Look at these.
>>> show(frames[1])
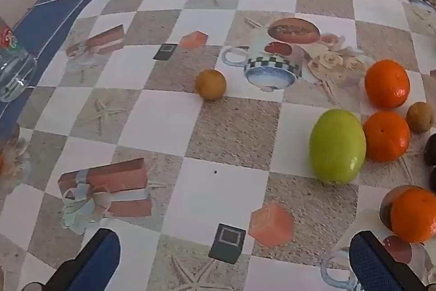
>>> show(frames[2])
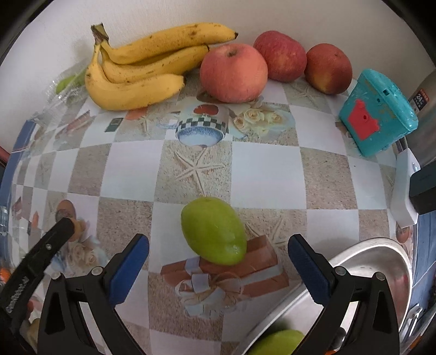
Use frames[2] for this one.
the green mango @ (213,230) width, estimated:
3.8 cm
